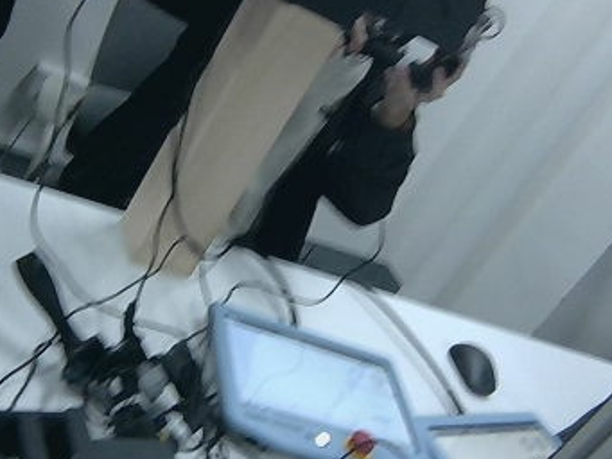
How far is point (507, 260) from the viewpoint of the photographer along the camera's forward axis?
275.7cm

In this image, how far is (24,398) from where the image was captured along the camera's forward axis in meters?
0.752

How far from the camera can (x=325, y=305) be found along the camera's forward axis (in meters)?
1.204

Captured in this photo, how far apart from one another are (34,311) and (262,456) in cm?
28.5

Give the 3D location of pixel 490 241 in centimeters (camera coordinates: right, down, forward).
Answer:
(61.9, 3.9, 282.9)

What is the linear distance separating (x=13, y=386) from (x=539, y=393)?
89.5cm

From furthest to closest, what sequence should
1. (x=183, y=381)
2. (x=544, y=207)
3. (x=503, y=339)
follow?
1. (x=544, y=207)
2. (x=503, y=339)
3. (x=183, y=381)

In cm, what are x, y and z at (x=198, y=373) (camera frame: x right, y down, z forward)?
(-11.5, 15.4, 89.0)

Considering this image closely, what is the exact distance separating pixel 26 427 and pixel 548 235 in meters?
2.275

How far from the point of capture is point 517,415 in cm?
122.5

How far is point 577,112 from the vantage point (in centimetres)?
264.9

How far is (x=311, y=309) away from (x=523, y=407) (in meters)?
0.380

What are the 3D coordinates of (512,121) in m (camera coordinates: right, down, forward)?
(0.692, -0.365, 2.824)

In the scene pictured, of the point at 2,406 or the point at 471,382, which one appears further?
the point at 471,382

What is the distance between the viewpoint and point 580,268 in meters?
2.539

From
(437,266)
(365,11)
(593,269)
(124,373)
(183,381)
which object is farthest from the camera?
(437,266)

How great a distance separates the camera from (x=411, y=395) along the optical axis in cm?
114.1

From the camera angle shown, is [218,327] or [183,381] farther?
[218,327]

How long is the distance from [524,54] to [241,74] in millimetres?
1921

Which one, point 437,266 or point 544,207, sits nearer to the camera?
point 544,207

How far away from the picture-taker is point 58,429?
2.027ft

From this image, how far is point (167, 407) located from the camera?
0.840 m

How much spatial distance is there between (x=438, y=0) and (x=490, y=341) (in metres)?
0.649
